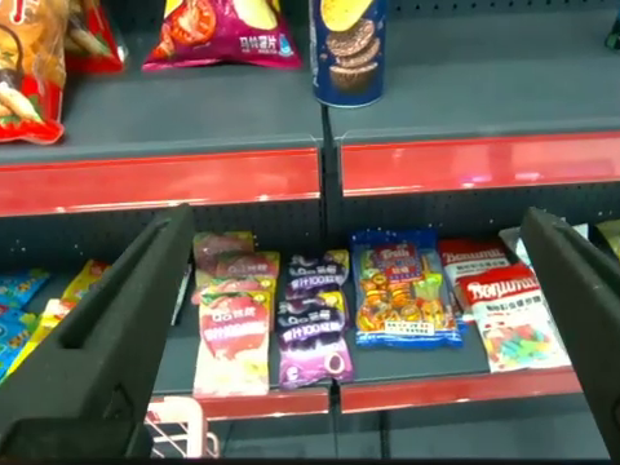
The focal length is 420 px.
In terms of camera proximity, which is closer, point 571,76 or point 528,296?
point 571,76

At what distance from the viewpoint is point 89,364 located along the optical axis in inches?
2.94

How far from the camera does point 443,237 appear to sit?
803 mm

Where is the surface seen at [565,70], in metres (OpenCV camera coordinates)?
(0.255, -0.161, 0.403)

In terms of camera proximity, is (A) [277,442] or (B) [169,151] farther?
(A) [277,442]

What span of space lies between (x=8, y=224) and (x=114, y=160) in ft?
1.845

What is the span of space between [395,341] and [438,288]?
12.1 cm

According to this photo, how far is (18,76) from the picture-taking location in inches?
13.87

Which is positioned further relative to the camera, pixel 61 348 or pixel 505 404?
pixel 505 404

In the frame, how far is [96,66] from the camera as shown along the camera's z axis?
0.465 m

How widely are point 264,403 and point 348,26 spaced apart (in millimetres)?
508

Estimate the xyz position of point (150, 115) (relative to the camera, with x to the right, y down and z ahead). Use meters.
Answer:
(-0.138, -0.102, 0.375)

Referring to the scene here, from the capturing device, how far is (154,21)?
536 mm

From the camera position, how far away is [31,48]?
0.368 m

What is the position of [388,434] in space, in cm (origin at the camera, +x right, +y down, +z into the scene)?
(18.0, 45.6, 92.3)

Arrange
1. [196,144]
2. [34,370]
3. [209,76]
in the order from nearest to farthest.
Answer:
1. [34,370]
2. [196,144]
3. [209,76]

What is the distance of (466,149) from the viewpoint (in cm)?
32.0

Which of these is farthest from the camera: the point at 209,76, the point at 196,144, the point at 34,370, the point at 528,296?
the point at 528,296

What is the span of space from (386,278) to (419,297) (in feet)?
0.203

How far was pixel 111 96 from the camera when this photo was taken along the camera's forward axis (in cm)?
41.7

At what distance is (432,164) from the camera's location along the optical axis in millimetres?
325

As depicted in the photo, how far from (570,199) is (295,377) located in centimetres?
60.3

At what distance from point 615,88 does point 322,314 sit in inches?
18.93
